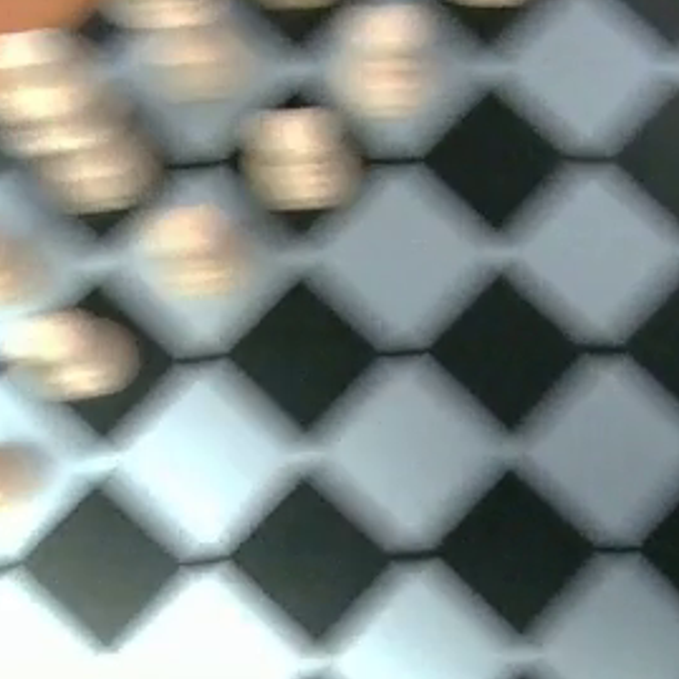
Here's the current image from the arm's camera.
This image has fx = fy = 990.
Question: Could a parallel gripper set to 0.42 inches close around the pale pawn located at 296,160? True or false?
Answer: False

